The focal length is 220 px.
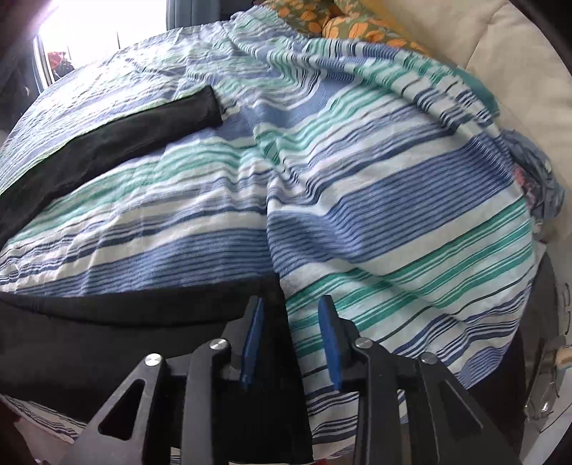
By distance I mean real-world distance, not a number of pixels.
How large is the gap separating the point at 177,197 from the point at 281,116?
0.598ft

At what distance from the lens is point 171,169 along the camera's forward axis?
216 mm

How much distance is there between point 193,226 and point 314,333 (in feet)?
0.42

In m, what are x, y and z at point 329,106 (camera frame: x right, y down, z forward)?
(0.049, -0.170, 0.226)

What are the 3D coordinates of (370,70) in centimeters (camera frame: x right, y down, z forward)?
(8.6, -18.5, 16.5)

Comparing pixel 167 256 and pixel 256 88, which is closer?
pixel 167 256

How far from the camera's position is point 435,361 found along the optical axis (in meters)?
0.06

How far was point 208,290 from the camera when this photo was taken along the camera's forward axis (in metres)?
0.15

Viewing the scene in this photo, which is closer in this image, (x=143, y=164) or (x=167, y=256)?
(x=167, y=256)

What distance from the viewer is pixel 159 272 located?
157 millimetres

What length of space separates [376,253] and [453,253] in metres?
0.07

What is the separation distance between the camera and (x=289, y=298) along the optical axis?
0.16m

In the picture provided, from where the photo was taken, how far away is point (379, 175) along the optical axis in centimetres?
15.9

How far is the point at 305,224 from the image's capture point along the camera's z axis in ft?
0.58

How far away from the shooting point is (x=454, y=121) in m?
0.13

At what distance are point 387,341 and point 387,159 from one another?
141mm

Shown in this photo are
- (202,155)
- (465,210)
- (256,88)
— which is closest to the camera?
(465,210)
